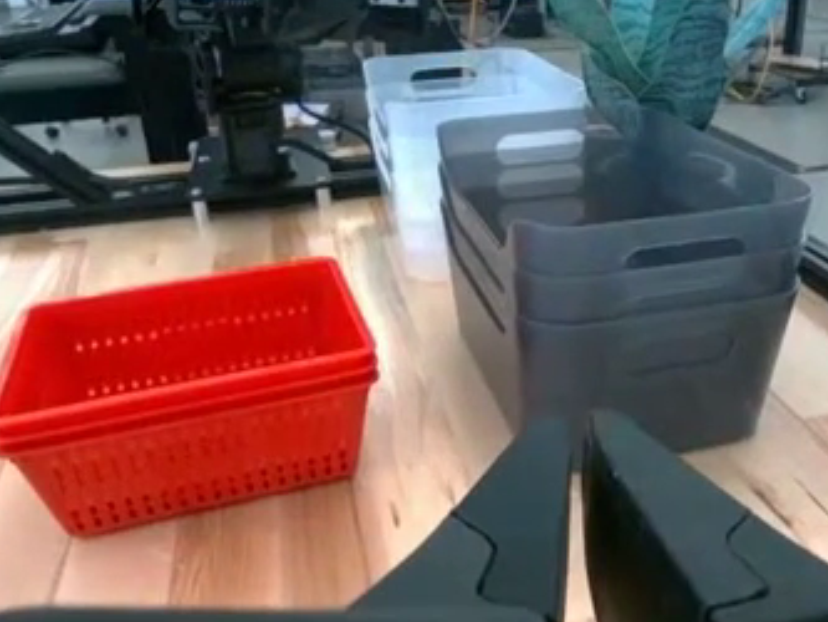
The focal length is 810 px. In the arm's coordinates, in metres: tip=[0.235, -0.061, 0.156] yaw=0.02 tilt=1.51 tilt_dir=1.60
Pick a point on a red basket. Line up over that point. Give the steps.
Red basket: pixel (180, 389)
Spot straight below the gripper: below the picture
Offset right in the picture ≈ -0.141 m
Offset up in the picture ≈ 0.191 m
Picture right, in the arm's axes = (cos(yaw), sin(yaw)) = (cos(0.02), sin(0.02)) = (1.000, 0.020)
Picture up, in the arm's axes = (-sin(yaw), cos(yaw)) = (-0.020, 1.000)
Move = offset right × picture right + offset up × picture up = -0.141 × (1.000, 0.020) + 0.191 × (-0.020, 1.000) = (-0.145, 0.188) m
Goal = tip + move = (0.235, -0.061) + (-0.145, 0.188) = (0.090, 0.127) m
Length of the move = √((-0.145)² + 0.188²) = 0.237 m
Already lined up (within 0.02 m)? 0.237 ≥ 0.02, so no
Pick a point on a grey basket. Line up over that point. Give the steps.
Grey basket: pixel (583, 202)
Spot straight below the gripper: below the picture
Offset right in the picture ≈ 0.042 m
Offset up in the picture ≈ 0.423 m
Picture right, in the arm's axes = (cos(yaw), sin(yaw)) = (cos(0.02), sin(0.02)) = (1.000, 0.020)
Picture up, in the arm's axes = (-sin(yaw), cos(yaw)) = (-0.020, 1.000)
Move = offset right × picture right + offset up × picture up = 0.042 × (1.000, 0.020) + 0.423 × (-0.020, 1.000) = (0.034, 0.424) m
Goal = tip + move = (0.235, -0.061) + (0.034, 0.424) = (0.269, 0.363) m
Length of the move = √(0.034² + 0.424²) = 0.425 m
Already lined up (within 0.02 m)? 0.425 ≥ 0.02, so no
